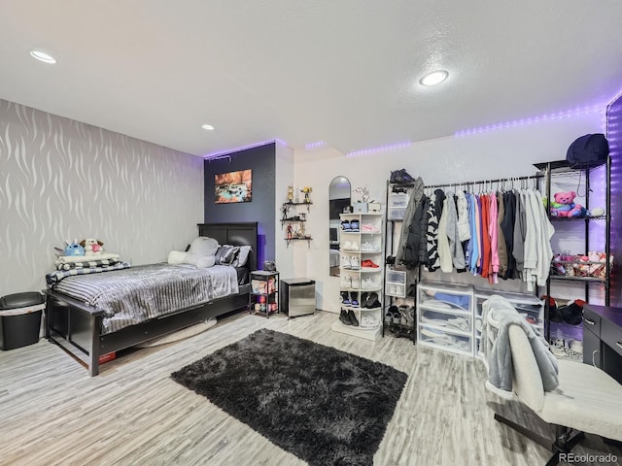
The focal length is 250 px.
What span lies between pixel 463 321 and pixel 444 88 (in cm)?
230

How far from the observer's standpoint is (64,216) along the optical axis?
3.14 metres

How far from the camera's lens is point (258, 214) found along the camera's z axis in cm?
408

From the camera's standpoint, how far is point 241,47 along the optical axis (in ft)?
5.34

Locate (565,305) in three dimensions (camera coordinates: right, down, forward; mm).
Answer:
(2513, 716, 2428)

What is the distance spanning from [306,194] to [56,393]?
3.43 metres

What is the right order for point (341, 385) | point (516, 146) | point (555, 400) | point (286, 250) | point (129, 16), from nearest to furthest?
point (555, 400) → point (129, 16) → point (341, 385) → point (516, 146) → point (286, 250)

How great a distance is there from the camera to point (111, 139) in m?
3.55

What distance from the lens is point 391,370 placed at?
7.41 feet

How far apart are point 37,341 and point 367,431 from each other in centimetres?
367

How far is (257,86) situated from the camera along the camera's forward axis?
6.82ft

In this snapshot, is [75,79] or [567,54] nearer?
[567,54]

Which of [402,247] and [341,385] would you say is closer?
[341,385]

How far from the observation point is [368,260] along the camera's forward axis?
324 centimetres

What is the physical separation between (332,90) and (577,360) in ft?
10.7

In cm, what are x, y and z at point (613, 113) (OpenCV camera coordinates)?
(269, -107, 218)

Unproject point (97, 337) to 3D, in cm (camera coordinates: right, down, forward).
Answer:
(-191, 93, 219)

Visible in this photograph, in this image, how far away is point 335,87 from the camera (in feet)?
6.77

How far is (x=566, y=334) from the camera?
247 cm

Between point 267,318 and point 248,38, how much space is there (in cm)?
322

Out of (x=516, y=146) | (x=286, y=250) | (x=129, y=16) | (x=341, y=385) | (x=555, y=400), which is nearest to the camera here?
(x=555, y=400)

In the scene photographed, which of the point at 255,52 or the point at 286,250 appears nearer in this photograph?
the point at 255,52

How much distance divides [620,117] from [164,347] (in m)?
4.84
